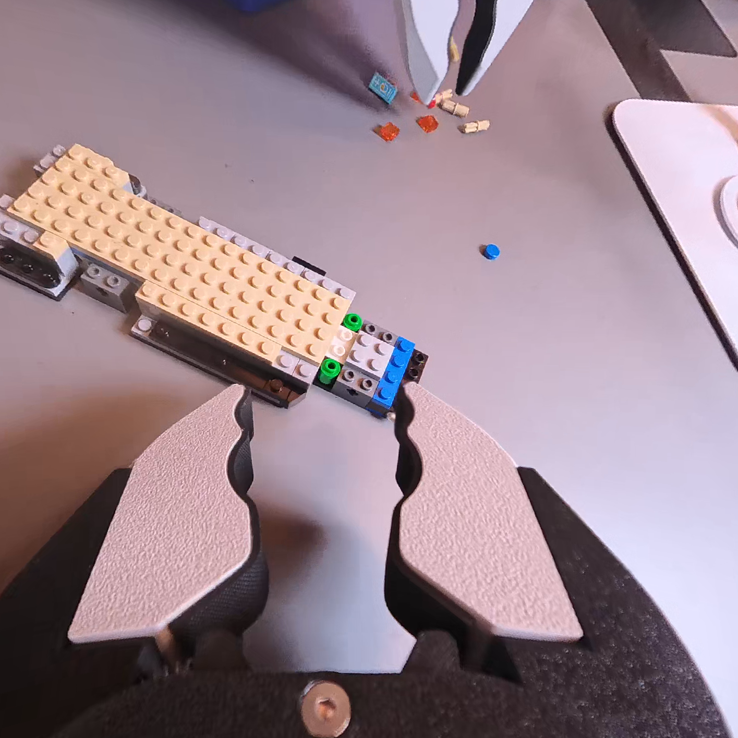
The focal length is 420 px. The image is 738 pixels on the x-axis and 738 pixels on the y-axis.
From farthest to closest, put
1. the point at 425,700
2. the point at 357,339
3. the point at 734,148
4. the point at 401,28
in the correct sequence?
the point at 734,148 > the point at 401,28 > the point at 357,339 > the point at 425,700

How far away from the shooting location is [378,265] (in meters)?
0.21

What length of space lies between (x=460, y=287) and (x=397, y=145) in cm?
9.5

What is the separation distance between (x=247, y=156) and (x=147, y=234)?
0.08 m

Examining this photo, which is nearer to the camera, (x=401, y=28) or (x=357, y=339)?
(x=357, y=339)

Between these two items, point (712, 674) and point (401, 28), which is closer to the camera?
point (712, 674)

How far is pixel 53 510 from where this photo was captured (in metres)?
0.13

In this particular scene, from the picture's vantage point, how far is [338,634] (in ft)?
0.45

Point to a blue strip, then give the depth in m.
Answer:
(395, 370), 0.177 m

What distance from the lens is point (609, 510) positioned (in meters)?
0.19

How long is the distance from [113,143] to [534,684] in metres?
0.25

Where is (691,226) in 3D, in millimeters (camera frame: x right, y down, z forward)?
(192, -83, 293)

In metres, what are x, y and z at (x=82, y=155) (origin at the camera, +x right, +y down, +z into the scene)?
(-0.117, -0.085, 0.168)

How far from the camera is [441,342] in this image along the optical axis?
0.21m

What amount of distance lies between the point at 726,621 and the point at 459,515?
18.9cm

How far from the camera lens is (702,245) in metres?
0.29

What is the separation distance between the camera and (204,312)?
0.510 feet

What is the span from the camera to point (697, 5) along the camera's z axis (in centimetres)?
43.9
